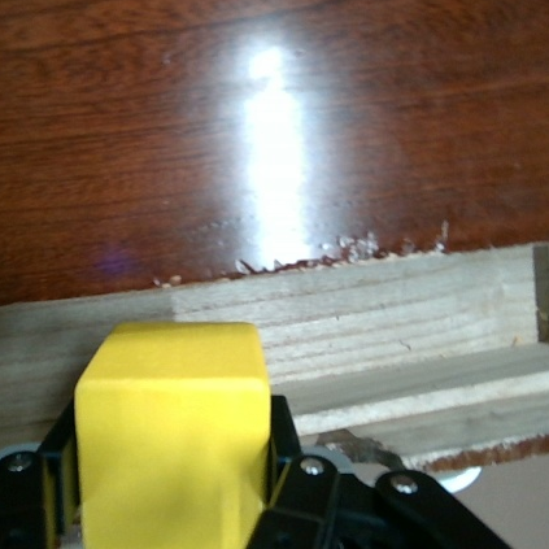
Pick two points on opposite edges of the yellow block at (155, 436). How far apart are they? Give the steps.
Real size ≈ 4.8 cm
Edge pixels: (77, 436), (269, 436)
Apparent size = 269 - 77 = 192 px
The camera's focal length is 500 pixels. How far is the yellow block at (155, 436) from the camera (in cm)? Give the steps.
Depth = focal length · real size / apparent size = 500 · 4.8 / 192 = 12.5 cm
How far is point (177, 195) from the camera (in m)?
0.153
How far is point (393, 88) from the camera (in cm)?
16.3
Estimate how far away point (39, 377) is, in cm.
23.3
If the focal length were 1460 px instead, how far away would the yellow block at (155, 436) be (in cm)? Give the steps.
Depth = focal length · real size / apparent size = 1460 · 4.8 / 192 = 36.5 cm
